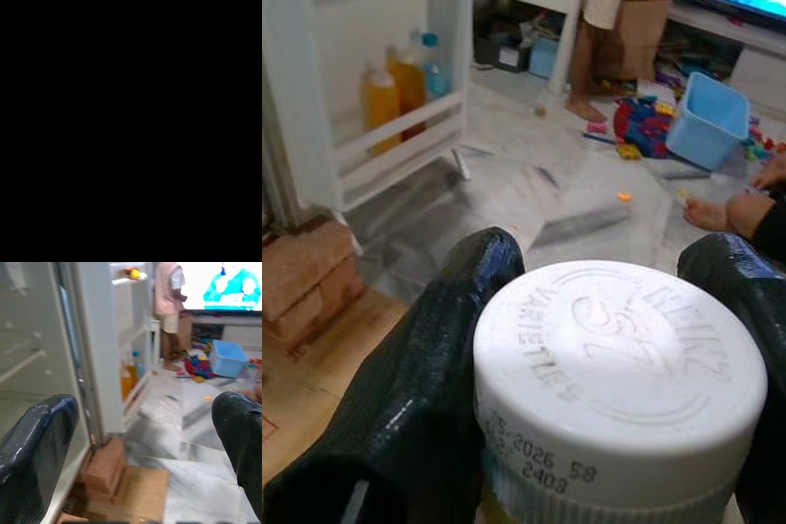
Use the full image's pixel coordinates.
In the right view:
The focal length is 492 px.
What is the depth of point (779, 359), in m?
0.06
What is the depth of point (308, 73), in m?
0.68
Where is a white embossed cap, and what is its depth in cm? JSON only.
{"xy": [619, 367], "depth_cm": 6.1}
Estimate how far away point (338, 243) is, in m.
0.90
